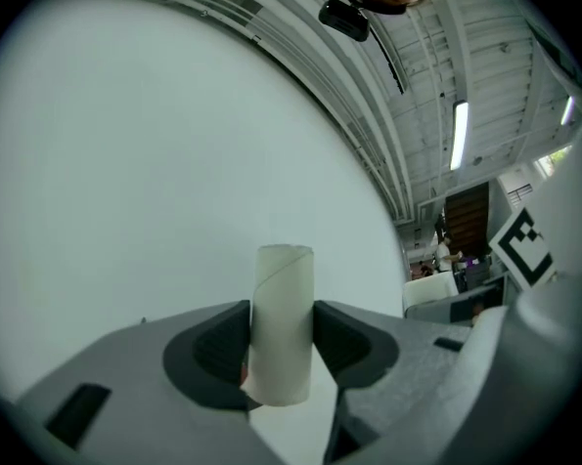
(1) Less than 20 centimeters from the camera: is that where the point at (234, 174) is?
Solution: no
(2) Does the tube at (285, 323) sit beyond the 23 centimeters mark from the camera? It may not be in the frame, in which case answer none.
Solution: no
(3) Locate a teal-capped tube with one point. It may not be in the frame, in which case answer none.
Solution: none
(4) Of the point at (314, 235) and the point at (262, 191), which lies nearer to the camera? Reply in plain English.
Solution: Pretty sure it's the point at (262, 191).
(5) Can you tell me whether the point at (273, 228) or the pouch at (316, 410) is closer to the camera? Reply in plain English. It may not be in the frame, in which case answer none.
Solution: none
